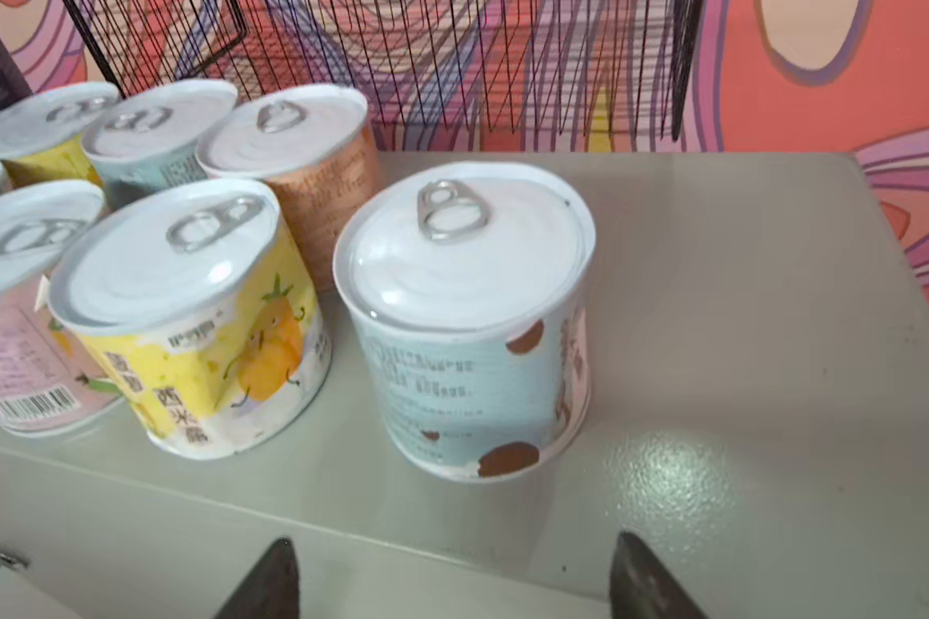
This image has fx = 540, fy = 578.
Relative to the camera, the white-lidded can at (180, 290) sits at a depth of 0.164 m.
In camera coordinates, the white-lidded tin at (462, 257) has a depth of 0.151 m.
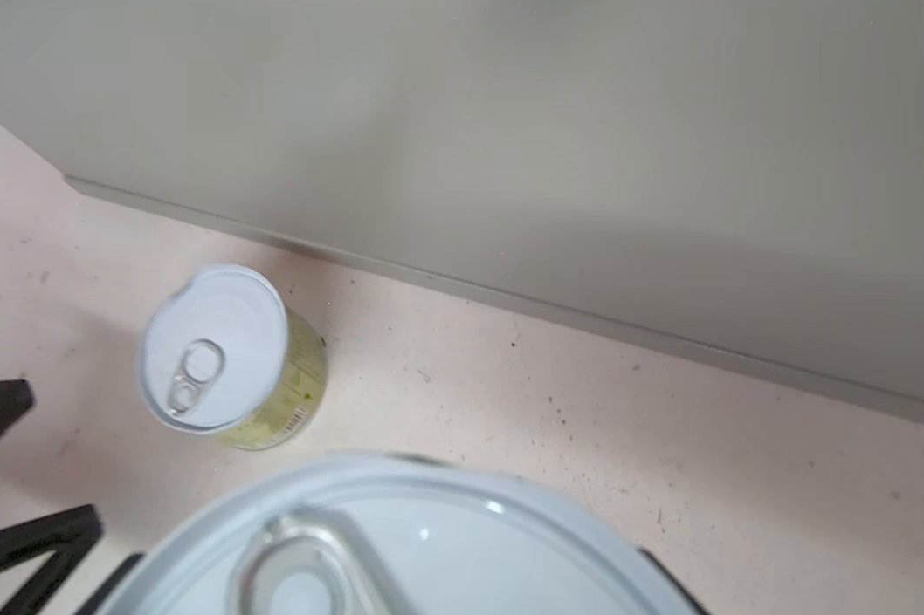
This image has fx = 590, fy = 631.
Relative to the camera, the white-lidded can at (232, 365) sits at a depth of 0.267 m.
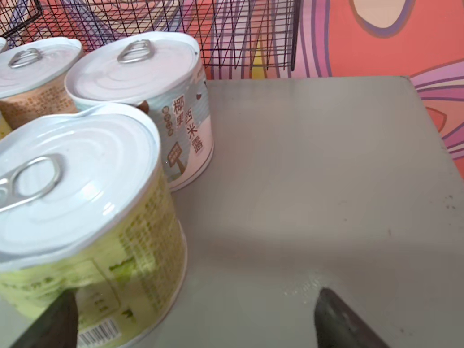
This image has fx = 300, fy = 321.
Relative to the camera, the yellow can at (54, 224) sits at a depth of 0.089 m.
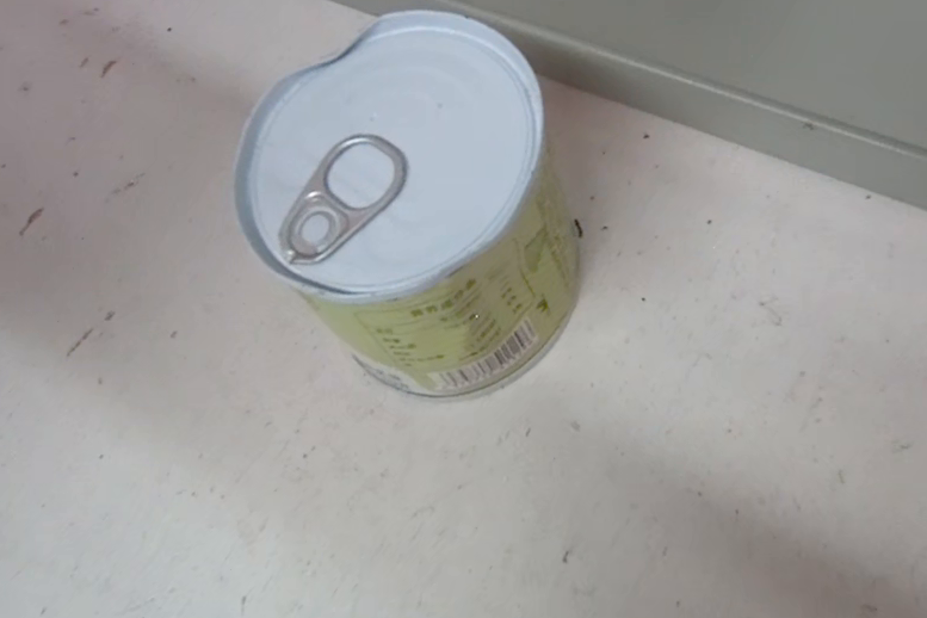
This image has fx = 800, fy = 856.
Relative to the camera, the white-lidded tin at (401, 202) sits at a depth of 0.179 m.
